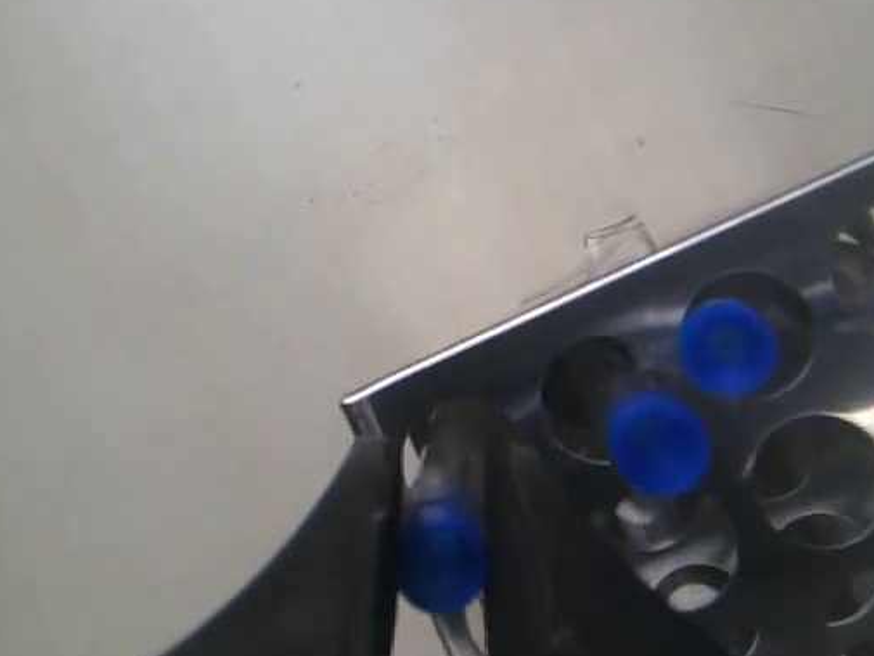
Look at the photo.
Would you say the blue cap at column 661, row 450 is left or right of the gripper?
Right.
